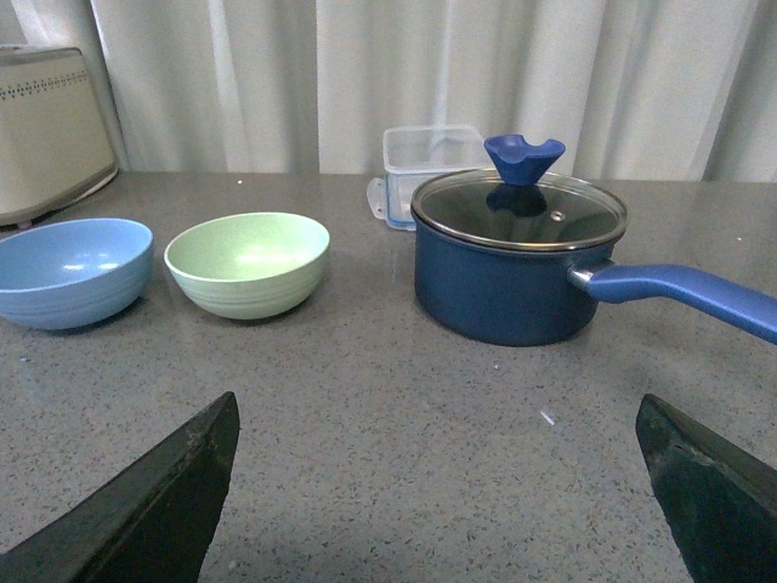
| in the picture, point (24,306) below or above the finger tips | above |
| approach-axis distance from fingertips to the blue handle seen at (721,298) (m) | 0.144 |
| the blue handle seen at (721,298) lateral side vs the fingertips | right |
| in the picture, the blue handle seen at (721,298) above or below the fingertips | above |
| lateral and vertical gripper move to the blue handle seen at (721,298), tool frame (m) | right: 0.167, then down: 0.057 |
